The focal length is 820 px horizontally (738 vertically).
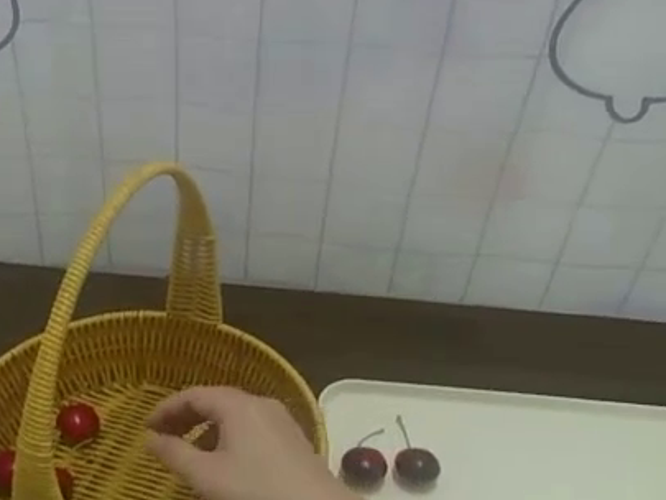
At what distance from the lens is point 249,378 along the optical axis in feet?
2.061

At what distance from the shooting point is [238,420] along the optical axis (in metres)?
0.471

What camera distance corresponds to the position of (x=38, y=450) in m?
0.366

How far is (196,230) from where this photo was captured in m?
0.579

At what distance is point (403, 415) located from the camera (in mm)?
669

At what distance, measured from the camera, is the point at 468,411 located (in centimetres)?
67.2

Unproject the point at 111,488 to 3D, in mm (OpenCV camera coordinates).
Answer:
(-163, 195, 590)

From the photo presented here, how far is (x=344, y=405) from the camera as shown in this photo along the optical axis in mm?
678

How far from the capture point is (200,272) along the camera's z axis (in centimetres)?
60.2

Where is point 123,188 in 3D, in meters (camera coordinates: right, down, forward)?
(-0.110, -0.036, 0.418)

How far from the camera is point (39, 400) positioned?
0.364m
